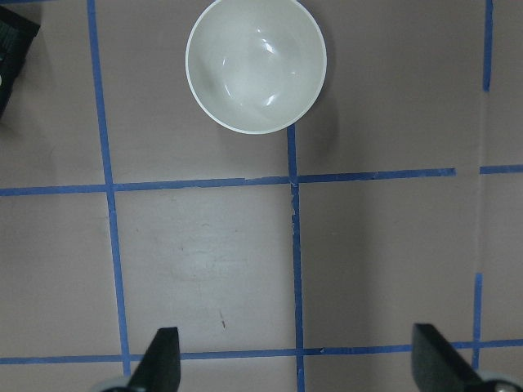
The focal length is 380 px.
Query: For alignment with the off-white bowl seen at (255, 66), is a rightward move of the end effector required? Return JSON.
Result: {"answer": false}
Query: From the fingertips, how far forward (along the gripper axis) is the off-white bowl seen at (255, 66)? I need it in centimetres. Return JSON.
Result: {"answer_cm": 32.7}
